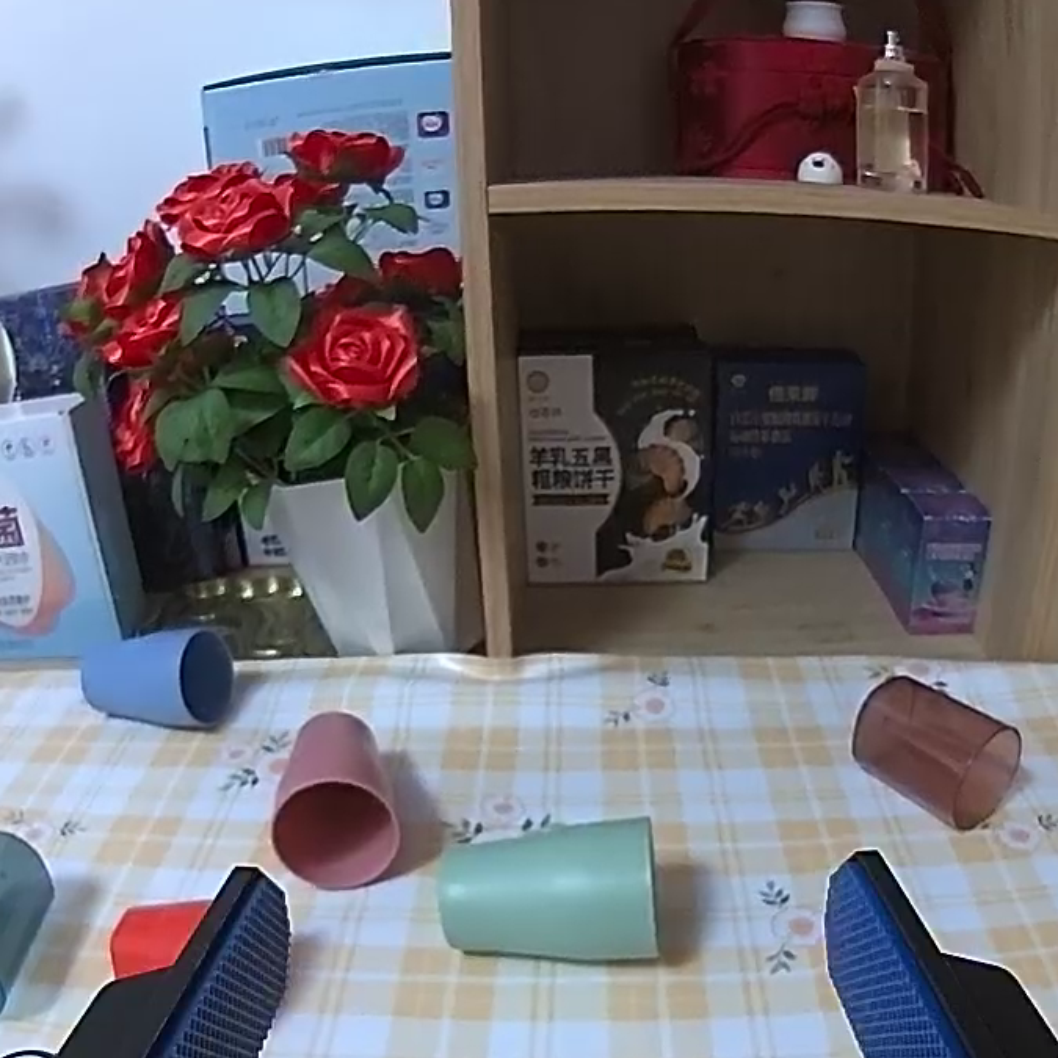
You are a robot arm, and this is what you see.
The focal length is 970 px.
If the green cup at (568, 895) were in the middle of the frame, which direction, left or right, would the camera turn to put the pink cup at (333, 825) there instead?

Left

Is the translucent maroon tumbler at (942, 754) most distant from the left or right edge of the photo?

Left

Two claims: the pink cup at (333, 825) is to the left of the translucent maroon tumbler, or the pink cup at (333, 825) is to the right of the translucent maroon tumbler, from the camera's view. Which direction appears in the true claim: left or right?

Left

